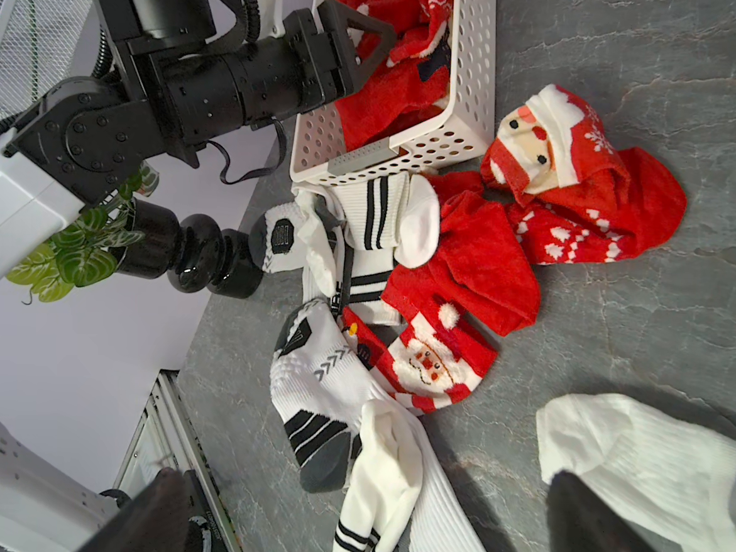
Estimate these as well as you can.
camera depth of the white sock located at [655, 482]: 0.250 m
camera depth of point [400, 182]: 0.421 m
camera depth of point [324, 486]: 0.361 m
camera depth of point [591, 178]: 0.288 m
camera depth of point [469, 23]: 0.357 m
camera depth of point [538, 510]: 0.304 m
